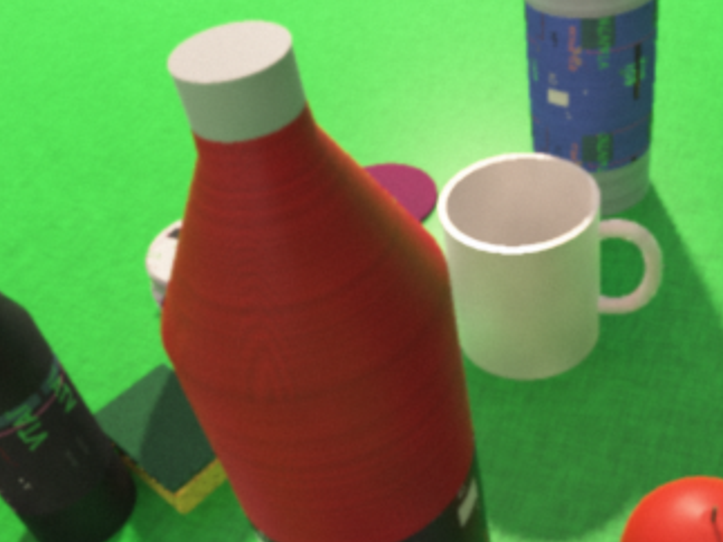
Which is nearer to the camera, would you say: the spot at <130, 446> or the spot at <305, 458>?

The spot at <305, 458> is closer to the camera.

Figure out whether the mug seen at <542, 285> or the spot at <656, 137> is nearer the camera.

The mug seen at <542, 285> is closest.

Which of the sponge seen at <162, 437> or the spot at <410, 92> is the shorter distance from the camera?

The sponge seen at <162, 437>, by the look of it.

